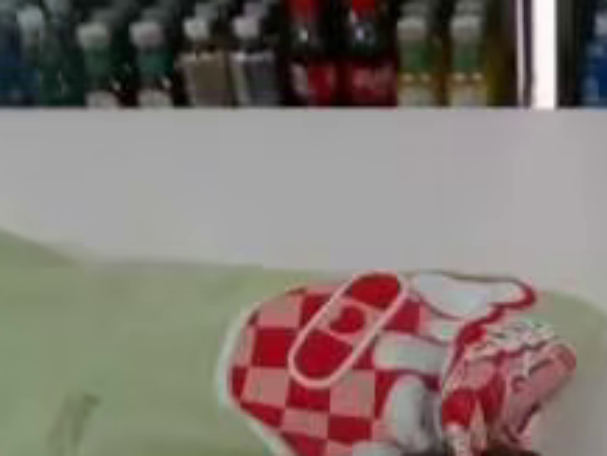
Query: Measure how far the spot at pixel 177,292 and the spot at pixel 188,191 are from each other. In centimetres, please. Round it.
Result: ~7 centimetres
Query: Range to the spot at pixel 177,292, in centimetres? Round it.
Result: ~32 centimetres
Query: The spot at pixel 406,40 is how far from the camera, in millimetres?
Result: ~1241 millimetres
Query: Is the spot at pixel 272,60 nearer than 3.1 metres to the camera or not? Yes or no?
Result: Yes
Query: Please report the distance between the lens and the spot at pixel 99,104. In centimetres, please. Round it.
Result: ~140 centimetres
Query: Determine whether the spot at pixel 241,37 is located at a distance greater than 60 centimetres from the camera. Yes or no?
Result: Yes
